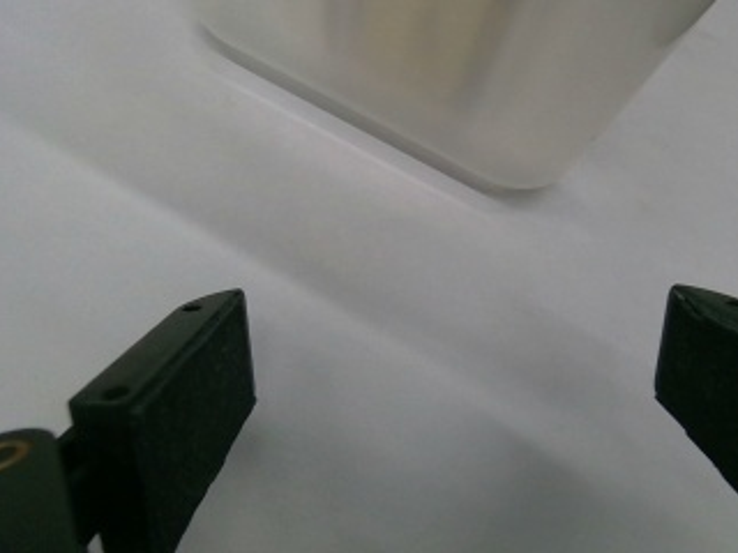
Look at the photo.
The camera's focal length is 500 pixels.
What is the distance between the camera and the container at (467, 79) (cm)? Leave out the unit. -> 12.9
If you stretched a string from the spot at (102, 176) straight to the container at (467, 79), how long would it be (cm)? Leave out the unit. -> 9.9
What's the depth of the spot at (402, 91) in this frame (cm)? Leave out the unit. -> 14.2
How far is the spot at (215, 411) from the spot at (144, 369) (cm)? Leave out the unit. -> 1.6
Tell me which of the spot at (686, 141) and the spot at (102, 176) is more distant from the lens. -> spot at (686, 141)
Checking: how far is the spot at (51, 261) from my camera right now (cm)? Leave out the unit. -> 12.4
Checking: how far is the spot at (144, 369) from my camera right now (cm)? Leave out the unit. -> 6.8
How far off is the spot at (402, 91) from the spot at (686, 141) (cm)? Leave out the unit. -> 14.4
